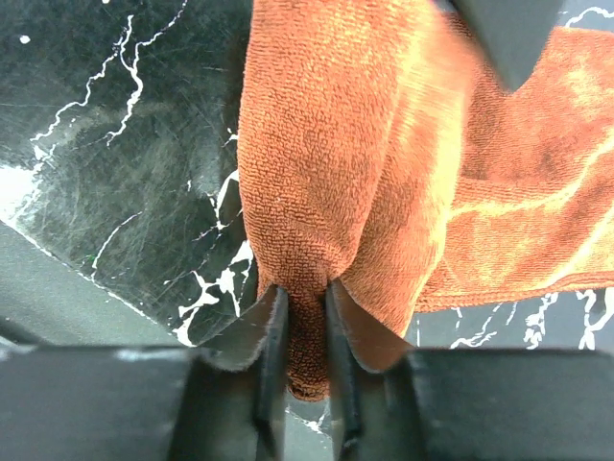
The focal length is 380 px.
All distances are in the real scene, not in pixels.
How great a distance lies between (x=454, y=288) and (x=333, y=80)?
0.123 m

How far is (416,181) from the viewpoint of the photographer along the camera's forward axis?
0.429ft

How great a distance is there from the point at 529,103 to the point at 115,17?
0.622ft

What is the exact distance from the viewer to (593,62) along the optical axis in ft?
0.652

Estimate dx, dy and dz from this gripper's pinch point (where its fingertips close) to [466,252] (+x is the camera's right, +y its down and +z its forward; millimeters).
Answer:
(79, -11, 37)

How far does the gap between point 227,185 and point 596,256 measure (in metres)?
0.214

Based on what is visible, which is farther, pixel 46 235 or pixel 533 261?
pixel 533 261

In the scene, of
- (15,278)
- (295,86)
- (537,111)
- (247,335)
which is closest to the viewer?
(247,335)

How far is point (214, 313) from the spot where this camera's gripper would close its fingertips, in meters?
0.041

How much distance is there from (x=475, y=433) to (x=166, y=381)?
0.026 m

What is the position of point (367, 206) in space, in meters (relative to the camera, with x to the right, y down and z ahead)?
(0.018, -0.009, 0.119)

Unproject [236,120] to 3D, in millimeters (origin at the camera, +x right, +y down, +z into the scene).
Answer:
(-29, -45, 149)

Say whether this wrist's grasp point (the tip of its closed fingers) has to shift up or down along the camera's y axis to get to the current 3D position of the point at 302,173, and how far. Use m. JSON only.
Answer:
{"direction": "up", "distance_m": 0.037}

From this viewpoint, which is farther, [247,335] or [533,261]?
[533,261]

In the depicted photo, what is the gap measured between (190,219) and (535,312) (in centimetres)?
20.2

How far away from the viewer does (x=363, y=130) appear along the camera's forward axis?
11.0 centimetres

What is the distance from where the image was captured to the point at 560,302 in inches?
8.96

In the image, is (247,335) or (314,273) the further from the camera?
(314,273)

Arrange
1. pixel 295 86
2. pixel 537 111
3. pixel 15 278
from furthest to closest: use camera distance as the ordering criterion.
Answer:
1. pixel 537 111
2. pixel 15 278
3. pixel 295 86

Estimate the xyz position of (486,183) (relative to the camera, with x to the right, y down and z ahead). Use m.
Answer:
(0.081, -0.023, 0.173)

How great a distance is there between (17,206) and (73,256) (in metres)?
0.024

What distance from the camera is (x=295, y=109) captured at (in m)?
0.109

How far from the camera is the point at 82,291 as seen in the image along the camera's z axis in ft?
0.454

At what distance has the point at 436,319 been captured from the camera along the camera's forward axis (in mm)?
196

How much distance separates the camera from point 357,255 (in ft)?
0.438

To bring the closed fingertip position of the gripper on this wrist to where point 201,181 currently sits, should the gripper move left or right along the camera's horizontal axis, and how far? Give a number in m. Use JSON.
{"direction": "left", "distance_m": 0.041}

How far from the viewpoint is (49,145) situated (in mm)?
128
